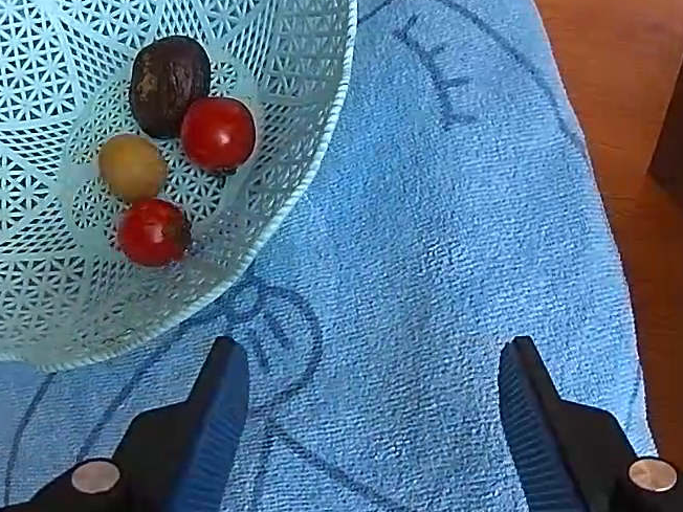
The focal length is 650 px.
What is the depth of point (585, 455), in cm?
8.4
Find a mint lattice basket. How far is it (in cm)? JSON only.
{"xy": [10, 213], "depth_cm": 26.0}
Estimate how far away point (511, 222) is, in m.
0.195
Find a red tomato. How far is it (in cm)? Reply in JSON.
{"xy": [220, 133], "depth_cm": 23.1}
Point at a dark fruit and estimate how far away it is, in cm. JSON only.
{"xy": [174, 71], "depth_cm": 24.3}
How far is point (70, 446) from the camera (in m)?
0.220
